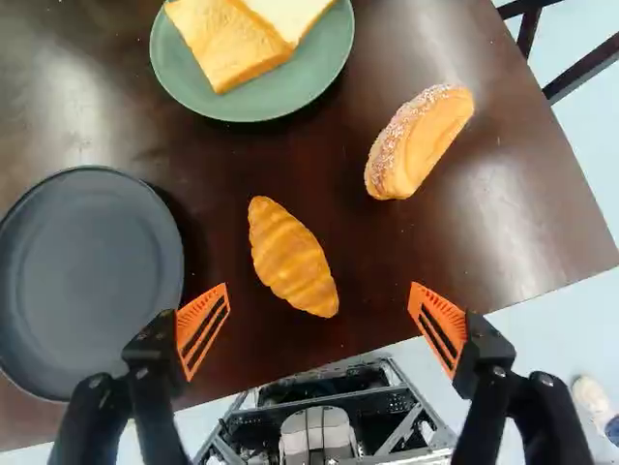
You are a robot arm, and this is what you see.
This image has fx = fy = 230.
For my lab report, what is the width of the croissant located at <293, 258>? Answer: Somewhere near 6.8 centimetres.
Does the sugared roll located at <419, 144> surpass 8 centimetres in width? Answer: no
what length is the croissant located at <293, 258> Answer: Roughly 12.9 centimetres.
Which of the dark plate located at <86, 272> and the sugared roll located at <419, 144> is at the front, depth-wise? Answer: The sugared roll, by the look of it.
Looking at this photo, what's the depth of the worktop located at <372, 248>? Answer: Approximately 25.5 centimetres.
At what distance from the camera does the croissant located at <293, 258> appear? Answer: That's 21.1 centimetres.
